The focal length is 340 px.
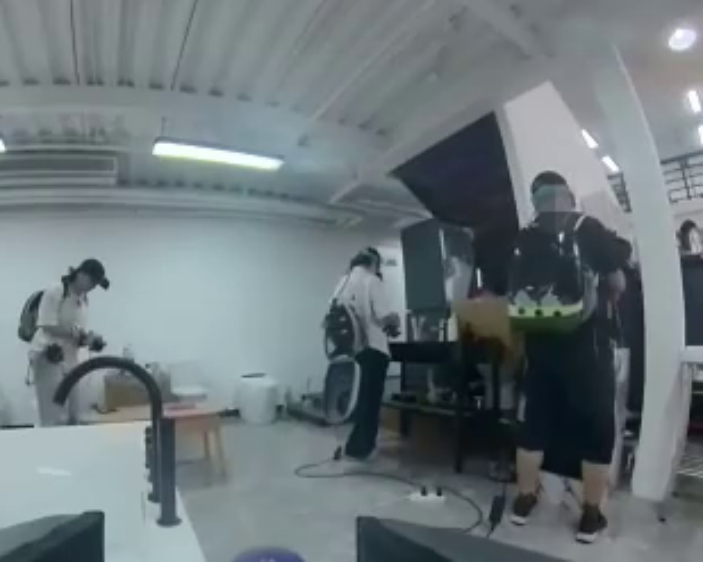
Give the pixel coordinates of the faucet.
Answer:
(158, 435)

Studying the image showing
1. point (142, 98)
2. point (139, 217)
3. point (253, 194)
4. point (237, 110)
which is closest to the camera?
point (142, 98)

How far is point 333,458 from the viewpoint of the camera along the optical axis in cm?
227.7

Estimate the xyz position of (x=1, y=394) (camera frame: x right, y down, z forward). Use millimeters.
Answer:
(-3240, 990, 1978)

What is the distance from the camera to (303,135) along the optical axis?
2.852 metres

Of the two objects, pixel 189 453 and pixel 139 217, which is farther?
pixel 139 217

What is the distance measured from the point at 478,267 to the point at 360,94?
6.861 ft

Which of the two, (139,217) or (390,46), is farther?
(139,217)

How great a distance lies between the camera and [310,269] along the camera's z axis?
444.5 cm

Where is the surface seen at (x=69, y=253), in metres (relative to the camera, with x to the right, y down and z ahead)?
(-2.763, -0.395, 2.687)

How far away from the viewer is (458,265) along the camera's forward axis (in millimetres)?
3369

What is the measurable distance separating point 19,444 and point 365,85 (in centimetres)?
313.2

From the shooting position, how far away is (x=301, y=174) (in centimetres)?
390.6

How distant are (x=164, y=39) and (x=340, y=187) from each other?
2663 mm

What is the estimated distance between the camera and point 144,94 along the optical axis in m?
2.109

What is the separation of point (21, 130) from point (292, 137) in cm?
234.7

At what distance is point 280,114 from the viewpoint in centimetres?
278.7

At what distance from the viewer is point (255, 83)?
2.434 metres
